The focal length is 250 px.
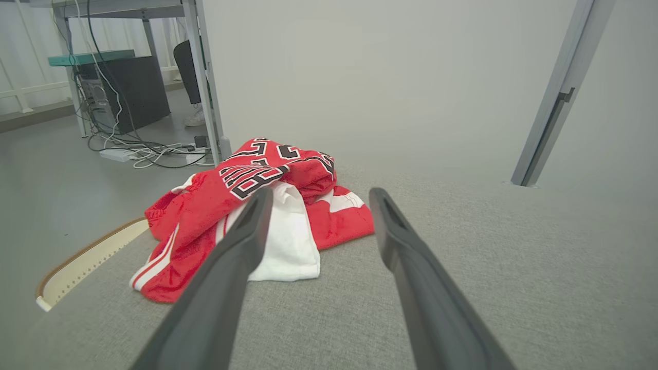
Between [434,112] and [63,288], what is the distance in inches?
30.84

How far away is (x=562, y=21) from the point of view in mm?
517

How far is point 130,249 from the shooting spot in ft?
0.95

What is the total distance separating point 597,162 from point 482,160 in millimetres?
265

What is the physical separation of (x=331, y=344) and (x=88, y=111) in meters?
2.11

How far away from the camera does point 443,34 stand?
0.60 meters

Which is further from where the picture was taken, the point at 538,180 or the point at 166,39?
the point at 166,39

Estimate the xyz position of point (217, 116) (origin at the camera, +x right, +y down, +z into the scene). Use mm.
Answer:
(-424, -235, 965)

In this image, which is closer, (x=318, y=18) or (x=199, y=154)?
(x=318, y=18)

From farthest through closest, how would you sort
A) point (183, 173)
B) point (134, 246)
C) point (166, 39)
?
1. point (166, 39)
2. point (183, 173)
3. point (134, 246)

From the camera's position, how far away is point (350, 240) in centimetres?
29.3

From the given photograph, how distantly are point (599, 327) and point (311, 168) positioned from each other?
30.4cm

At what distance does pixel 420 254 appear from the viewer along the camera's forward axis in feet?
0.24

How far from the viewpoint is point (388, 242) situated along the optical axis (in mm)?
81

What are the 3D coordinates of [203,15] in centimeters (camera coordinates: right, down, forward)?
(-39.9, -52.2, 78.8)

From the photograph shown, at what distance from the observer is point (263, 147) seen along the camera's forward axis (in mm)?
353

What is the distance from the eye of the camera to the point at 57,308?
0.23 metres

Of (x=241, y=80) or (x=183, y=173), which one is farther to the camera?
(x=183, y=173)

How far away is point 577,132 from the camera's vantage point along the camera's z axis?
1.953 feet

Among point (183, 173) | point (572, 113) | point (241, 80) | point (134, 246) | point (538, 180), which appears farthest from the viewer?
point (183, 173)

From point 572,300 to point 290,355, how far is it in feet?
0.85

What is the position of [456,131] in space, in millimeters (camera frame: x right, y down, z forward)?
(356, -127, 691)

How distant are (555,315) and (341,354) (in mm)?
192
